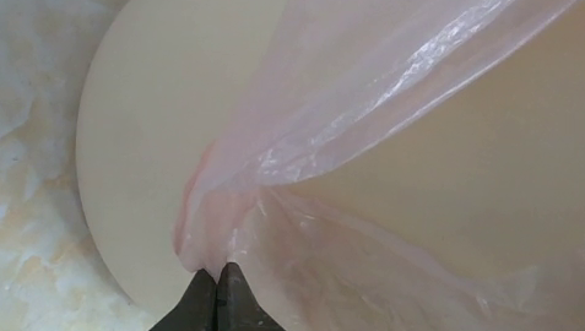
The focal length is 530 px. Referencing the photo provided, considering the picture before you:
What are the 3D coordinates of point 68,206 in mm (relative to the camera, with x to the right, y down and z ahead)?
(-106, 19, 237)

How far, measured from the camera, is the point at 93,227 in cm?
24.5

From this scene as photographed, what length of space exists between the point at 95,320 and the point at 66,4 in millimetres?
152

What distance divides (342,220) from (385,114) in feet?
0.120

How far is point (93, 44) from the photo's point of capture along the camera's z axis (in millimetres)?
247

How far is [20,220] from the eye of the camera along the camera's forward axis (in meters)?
0.218

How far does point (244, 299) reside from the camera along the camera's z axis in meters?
0.111

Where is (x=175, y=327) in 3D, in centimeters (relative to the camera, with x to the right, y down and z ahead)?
(-2.1, 2.9, 9.2)

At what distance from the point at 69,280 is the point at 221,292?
0.500 ft

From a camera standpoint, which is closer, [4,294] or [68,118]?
[4,294]

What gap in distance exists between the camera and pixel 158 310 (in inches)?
10.66

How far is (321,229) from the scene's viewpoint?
17.8 centimetres

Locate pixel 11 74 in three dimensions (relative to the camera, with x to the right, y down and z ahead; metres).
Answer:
(-0.120, -0.040, 0.215)

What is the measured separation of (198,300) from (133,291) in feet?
0.553

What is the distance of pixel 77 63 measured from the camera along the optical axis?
0.790 feet

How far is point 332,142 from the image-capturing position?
17.0 cm

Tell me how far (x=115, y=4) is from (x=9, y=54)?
6.3 centimetres

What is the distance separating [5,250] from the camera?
21.3 cm
